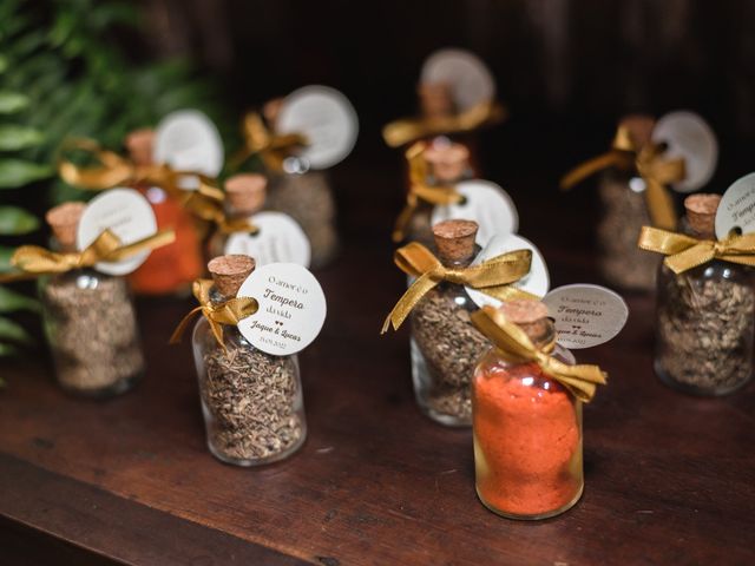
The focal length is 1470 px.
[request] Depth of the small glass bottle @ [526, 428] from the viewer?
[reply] About 45.1 centimetres
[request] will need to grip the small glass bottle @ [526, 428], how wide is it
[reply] About 3.3 centimetres
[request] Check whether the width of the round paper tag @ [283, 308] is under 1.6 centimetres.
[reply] No
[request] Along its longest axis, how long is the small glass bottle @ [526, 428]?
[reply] About 6.8 centimetres
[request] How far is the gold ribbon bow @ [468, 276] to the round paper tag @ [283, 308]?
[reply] About 6.3 centimetres
